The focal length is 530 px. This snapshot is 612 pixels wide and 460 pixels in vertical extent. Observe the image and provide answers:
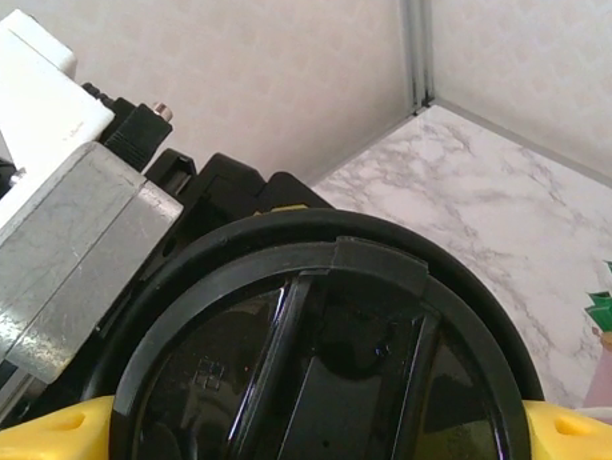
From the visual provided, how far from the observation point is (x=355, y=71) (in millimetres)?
812

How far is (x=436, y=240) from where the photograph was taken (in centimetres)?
67.1

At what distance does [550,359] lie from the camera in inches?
21.04

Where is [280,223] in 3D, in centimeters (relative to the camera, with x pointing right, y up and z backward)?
(-0.4, 0.1, -9.4)

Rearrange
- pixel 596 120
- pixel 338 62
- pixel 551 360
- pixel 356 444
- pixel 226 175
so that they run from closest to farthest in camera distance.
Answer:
pixel 356 444, pixel 226 175, pixel 551 360, pixel 596 120, pixel 338 62

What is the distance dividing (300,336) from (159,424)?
2.6 centimetres

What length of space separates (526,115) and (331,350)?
76.9cm

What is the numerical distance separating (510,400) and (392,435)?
0.020 meters

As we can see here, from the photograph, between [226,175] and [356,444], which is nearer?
[356,444]

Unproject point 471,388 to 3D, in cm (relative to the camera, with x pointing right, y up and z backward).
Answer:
(2.7, -2.6, -8.5)

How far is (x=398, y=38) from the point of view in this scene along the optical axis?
2.728 ft

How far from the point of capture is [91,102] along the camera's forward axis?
0.111m

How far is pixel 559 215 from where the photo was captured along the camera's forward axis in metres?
0.657

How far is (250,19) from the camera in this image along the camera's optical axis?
25.91 inches

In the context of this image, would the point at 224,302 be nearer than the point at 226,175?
Yes

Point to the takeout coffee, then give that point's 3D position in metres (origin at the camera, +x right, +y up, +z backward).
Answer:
[316, 427], at (0.002, -0.031, -0.082)

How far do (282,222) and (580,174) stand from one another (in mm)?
712

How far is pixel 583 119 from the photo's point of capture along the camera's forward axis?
2.229 feet
